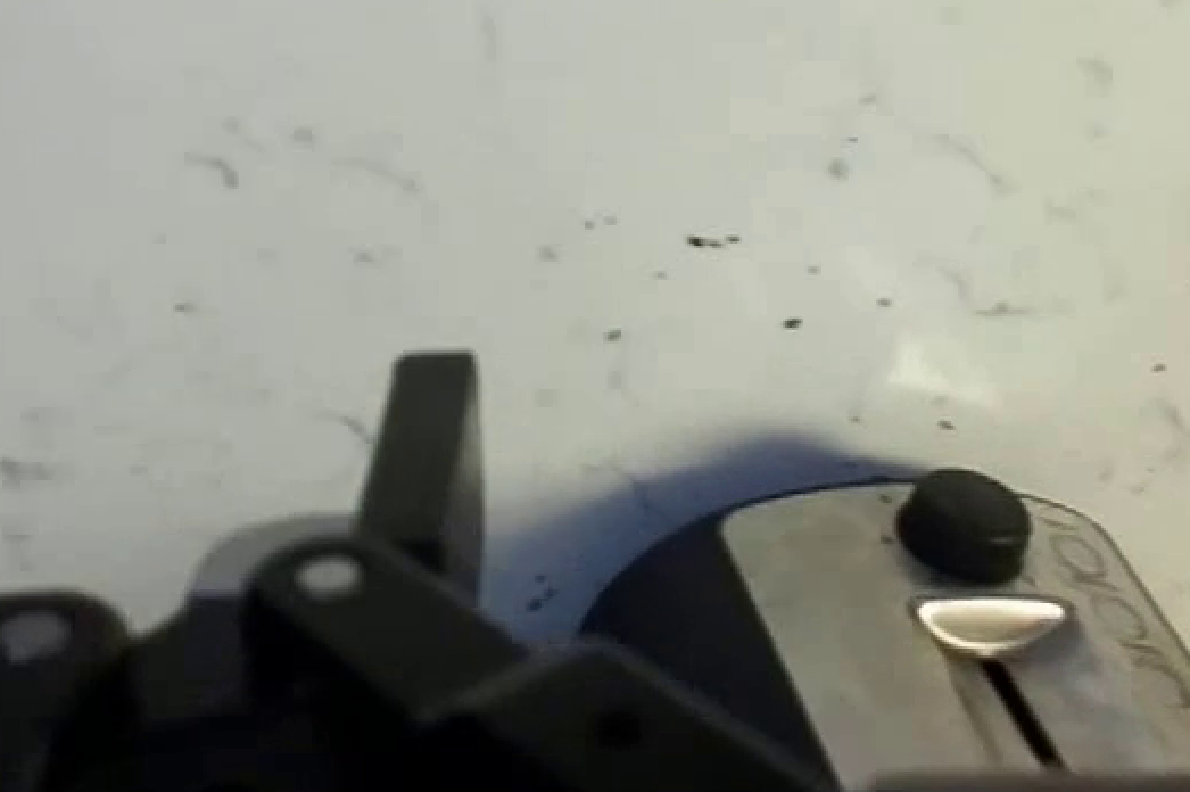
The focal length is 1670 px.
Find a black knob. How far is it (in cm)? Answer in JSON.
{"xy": [959, 520], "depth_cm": 36.6}
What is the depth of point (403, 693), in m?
0.100
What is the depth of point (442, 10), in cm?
32.3
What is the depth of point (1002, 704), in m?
0.353
